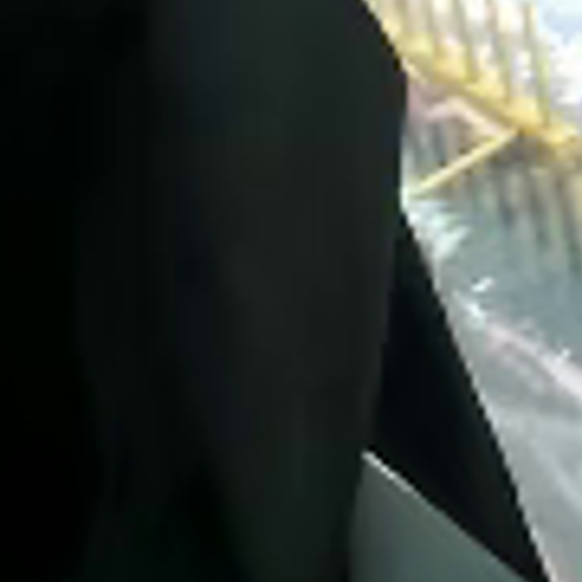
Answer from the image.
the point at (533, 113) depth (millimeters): 968
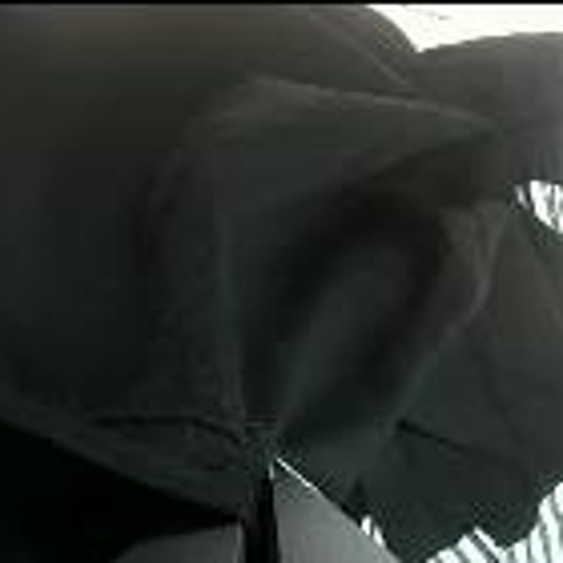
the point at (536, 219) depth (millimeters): 413
